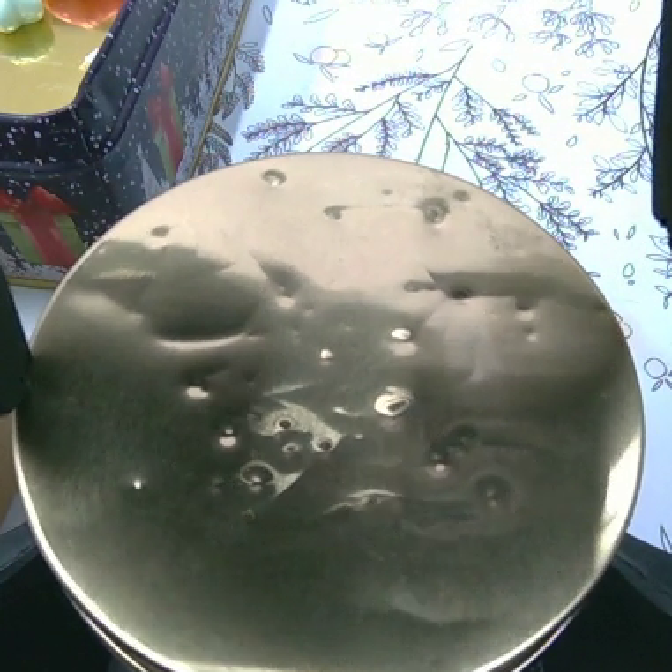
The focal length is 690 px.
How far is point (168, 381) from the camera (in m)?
0.088
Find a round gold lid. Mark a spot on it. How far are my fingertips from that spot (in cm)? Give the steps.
Where the fingertips would meet: at (325, 495), depth ≈ 14.9 cm
Round gold lid: at (332, 415), depth ≈ 8.6 cm
Forward = object depth - fingertip depth = 8.6 - 14.9 = -6.3 cm
Right of the fingertips ≈ 0.1 cm
Down from the fingertips ≈ -1.8 cm
Straight-line distance = sqrt(forward^2 + right^2 + down^2) = sqrt((-6.3)^2 + 0.1^2 + (-1.8)^2) = 6.6 cm
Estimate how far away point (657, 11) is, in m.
0.241
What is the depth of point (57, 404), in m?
0.087
